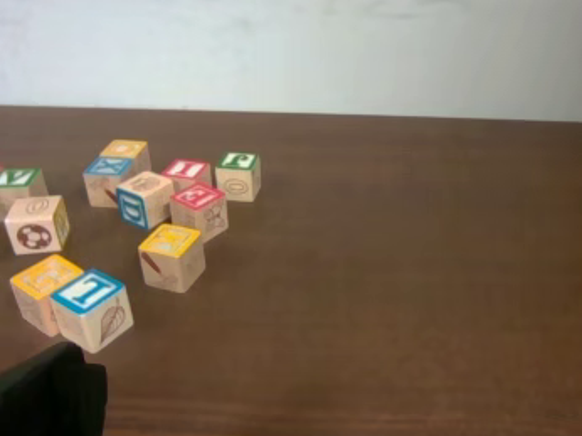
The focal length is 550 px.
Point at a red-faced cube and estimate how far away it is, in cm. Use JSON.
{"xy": [201, 211], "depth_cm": 39.3}
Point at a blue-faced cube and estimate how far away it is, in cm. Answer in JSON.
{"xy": [91, 310], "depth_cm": 29.8}
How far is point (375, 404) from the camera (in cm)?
29.0
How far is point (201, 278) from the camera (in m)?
0.372
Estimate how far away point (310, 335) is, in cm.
33.0
